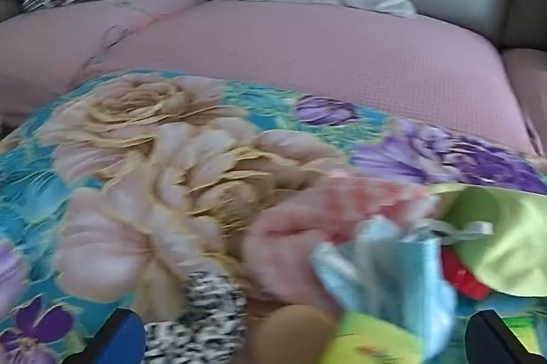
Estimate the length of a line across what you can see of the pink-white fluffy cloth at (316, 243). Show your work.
True size ≈ 9.6 cm
Opposite edges: (269, 292), (379, 179)
Size in the image = √((379 - 269)² + (292 - 179)²) = 158 px
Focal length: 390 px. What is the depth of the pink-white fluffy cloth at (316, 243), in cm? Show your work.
Depth = focal length × true size / size in the image = 390 × 9.6 / 158 = 23.7 cm
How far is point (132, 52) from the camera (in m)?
0.585
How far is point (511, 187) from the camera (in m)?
0.337
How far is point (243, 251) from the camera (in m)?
0.254
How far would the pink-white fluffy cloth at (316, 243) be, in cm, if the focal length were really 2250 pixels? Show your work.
Depth = focal length × true size / size in the image = 2250 × 9.6 / 158 = 136.7 cm
